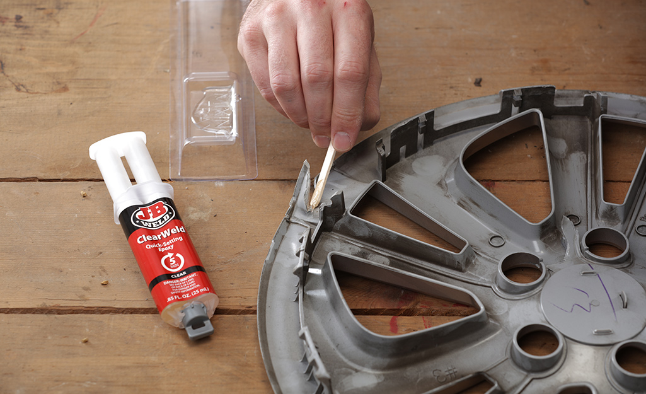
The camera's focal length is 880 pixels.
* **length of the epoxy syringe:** 13.9 centimeters
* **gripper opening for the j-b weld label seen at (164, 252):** 3.6 centimeters
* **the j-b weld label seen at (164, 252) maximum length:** 6.6 centimeters
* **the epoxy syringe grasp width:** 3.5 centimeters
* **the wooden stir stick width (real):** 0.6 centimeters
